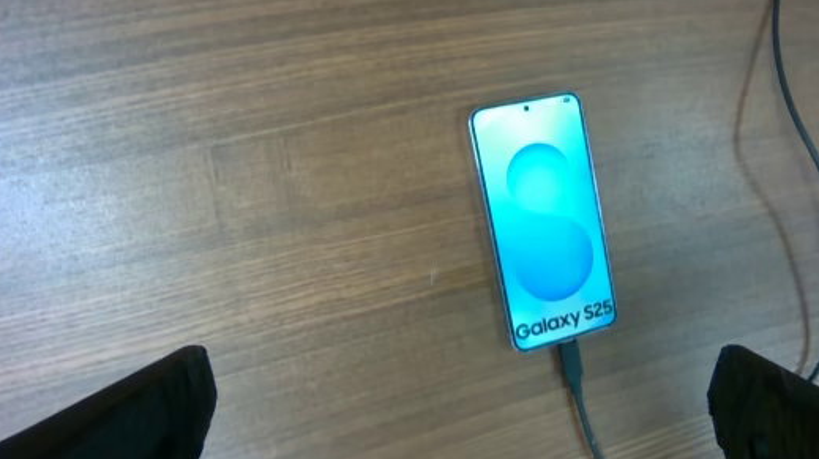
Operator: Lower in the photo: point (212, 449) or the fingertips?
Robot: Point (212, 449)
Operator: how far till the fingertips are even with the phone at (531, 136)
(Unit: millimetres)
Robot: 213 mm
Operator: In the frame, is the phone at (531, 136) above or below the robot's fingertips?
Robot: Above
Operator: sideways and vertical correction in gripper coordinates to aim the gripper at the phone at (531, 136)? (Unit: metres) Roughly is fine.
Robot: Right: 0.04 m, down: 0.03 m
